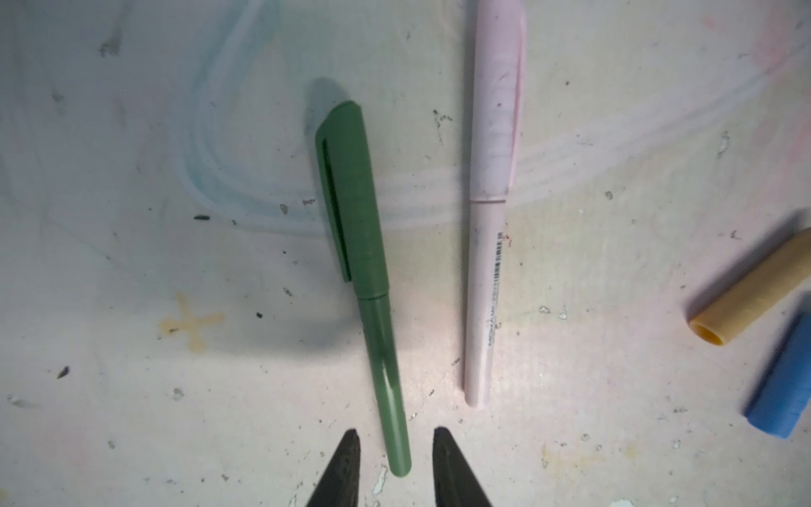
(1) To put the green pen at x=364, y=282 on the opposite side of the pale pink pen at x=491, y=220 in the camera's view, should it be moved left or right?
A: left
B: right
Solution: B: right
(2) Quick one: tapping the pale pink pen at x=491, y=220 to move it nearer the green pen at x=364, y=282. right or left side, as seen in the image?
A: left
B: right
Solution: B: right
